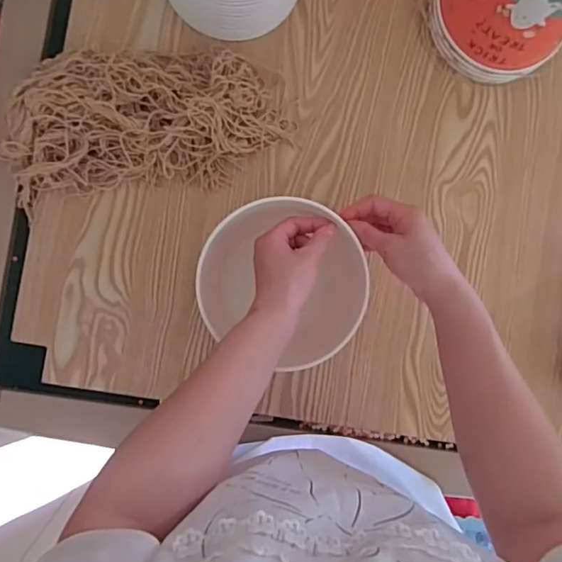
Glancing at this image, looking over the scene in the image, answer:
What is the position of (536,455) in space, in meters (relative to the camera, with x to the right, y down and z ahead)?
(0.207, 0.141, 0.434)

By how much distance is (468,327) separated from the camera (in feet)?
1.526

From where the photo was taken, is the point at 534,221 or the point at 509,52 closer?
the point at 509,52

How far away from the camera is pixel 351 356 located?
0.651m

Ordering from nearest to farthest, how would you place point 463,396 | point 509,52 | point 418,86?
point 463,396
point 509,52
point 418,86

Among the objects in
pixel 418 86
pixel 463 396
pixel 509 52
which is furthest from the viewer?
pixel 418 86

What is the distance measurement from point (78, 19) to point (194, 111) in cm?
20.2

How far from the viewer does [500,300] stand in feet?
2.186

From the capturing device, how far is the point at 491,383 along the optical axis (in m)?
0.457

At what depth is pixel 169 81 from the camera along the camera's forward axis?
58.7 cm

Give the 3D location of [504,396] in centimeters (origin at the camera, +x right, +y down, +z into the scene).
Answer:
(18.9, 9.7, 45.0)

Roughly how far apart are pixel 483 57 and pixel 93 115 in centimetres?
44.2

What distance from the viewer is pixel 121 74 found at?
57.8 cm

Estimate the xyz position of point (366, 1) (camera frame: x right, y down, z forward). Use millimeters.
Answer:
(103, -340, 643)

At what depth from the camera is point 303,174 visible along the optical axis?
0.643 m

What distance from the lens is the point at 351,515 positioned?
370mm

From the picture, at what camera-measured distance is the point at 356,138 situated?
64.7 centimetres

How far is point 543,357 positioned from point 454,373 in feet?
0.862

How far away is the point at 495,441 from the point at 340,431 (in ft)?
0.796

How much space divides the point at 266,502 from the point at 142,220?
0.379m

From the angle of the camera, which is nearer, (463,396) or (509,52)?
(463,396)

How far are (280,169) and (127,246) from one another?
203 mm

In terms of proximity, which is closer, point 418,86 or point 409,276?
point 409,276
